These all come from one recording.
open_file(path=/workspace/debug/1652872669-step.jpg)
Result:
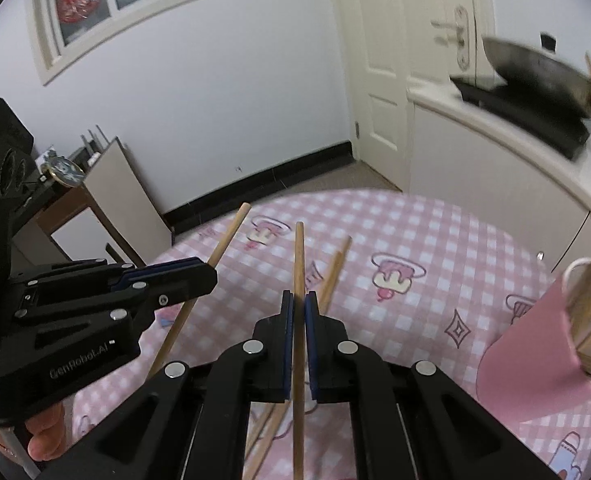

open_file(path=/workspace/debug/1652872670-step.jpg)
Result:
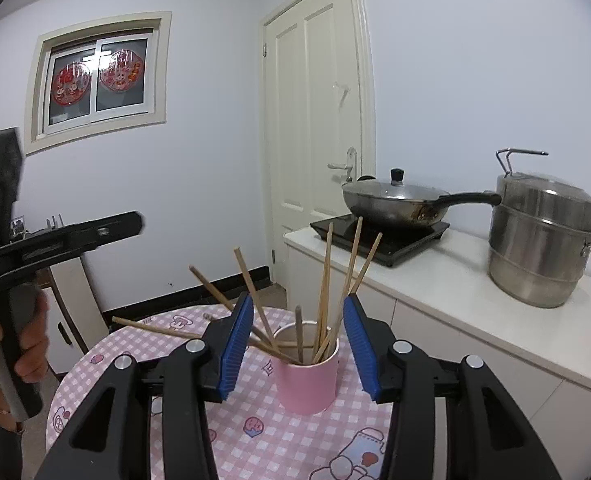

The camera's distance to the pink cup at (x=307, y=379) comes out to 25 centimeters.
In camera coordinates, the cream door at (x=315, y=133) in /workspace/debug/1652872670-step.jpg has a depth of 125 centimeters.
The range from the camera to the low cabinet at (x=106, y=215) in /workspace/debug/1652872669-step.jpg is 76 centimeters.
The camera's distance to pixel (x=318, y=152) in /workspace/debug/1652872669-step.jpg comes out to 163 centimeters.
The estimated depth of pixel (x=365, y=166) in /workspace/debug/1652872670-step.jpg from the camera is 103 centimeters.
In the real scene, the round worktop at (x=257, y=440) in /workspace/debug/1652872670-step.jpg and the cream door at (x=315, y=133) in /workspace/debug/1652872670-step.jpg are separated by 130 centimeters, point to point.
